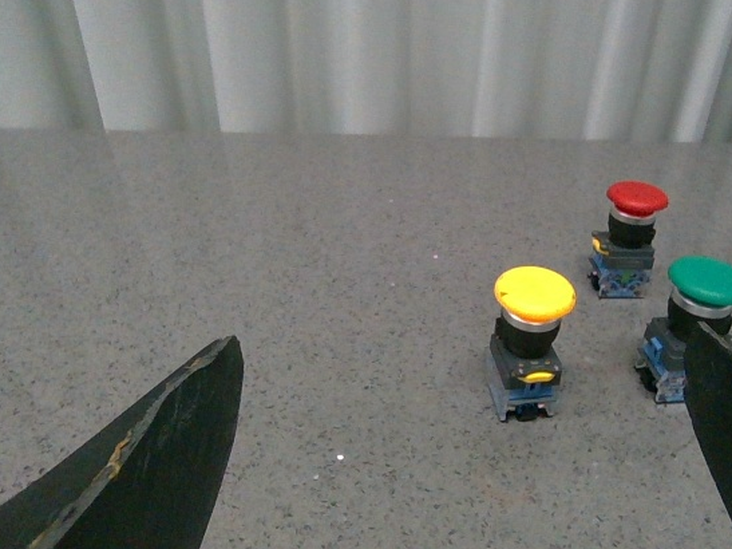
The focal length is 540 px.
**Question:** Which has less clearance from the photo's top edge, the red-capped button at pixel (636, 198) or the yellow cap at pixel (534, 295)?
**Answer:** the red-capped button

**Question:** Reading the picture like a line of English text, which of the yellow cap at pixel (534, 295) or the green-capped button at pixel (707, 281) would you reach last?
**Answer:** the green-capped button

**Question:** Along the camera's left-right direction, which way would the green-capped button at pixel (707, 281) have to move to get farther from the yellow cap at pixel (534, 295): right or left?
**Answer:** right

